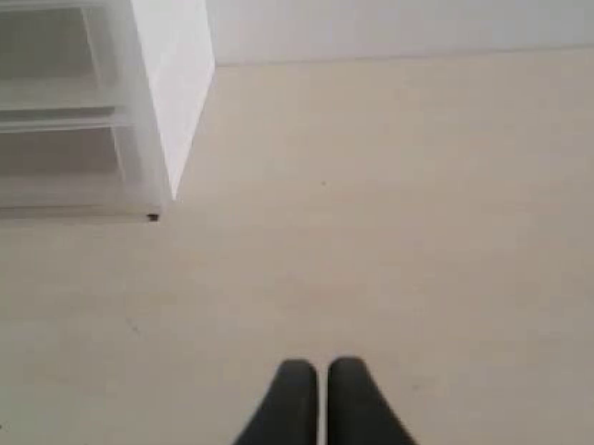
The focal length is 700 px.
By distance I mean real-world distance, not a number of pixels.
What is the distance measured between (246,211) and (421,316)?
6.00 inches

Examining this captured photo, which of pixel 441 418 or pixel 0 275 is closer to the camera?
pixel 441 418

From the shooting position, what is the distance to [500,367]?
0.342 m

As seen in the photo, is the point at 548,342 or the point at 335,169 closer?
the point at 548,342

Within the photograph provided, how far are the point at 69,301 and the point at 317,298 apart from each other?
14.1 cm

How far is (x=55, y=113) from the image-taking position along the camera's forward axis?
44.1 cm

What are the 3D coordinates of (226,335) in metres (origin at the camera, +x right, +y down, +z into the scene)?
(-0.037, 0.060, 0.376)

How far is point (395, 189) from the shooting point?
1.588 ft

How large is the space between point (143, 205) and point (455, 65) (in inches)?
13.30

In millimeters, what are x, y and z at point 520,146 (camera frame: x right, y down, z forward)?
(168, -57, 523)

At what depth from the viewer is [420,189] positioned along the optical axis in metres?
0.482

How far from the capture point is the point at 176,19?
51.4 cm

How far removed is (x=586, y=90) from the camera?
595 millimetres

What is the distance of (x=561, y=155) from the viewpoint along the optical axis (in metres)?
0.507

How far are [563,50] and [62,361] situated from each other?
534 mm

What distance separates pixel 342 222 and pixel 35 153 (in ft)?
0.663

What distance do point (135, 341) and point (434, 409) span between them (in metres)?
0.160

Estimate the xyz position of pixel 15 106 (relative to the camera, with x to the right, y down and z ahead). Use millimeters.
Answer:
(-170, -70, 439)

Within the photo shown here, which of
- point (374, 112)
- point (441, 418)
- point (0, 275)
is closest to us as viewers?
point (441, 418)

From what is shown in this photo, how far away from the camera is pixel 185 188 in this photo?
0.502 metres

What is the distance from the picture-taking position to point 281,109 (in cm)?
60.2

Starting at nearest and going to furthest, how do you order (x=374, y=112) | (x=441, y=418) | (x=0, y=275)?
(x=441, y=418) < (x=0, y=275) < (x=374, y=112)

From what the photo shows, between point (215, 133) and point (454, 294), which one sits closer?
point (454, 294)
